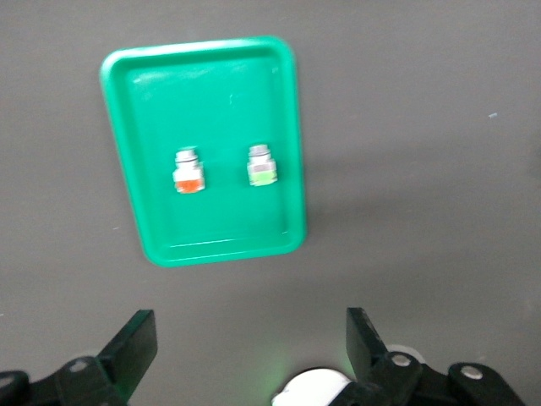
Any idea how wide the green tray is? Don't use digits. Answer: Twenty-seven centimetres.
